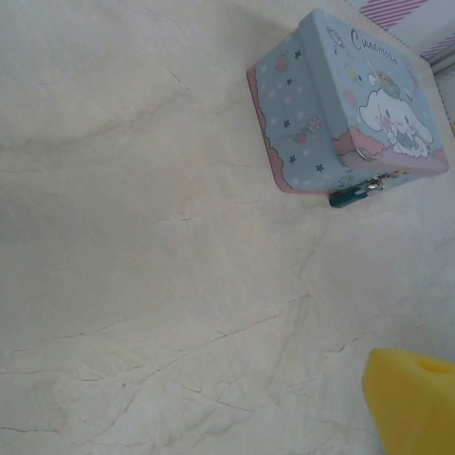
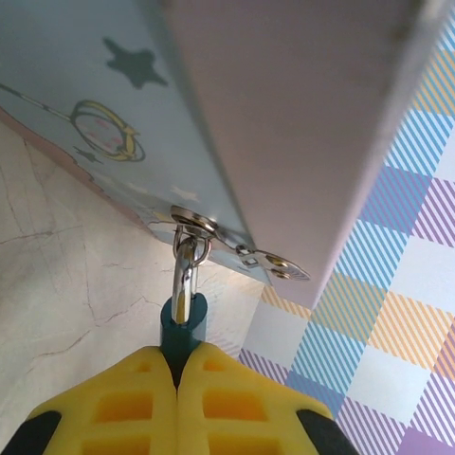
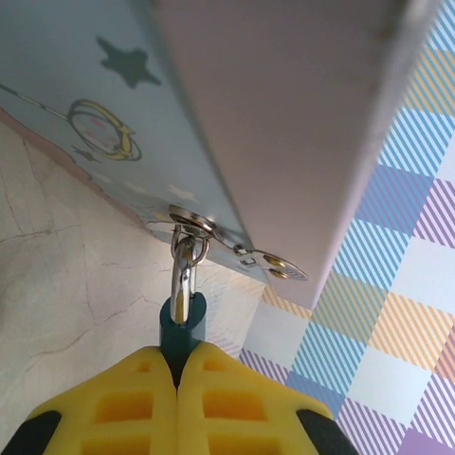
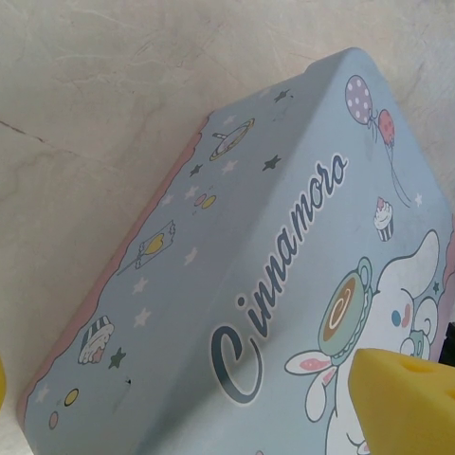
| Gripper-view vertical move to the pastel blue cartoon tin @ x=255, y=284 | up |
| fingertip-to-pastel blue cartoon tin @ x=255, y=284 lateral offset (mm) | right: 20 |
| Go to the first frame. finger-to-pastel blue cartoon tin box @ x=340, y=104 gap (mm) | 242 |
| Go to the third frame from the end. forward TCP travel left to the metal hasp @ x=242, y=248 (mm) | 26 |
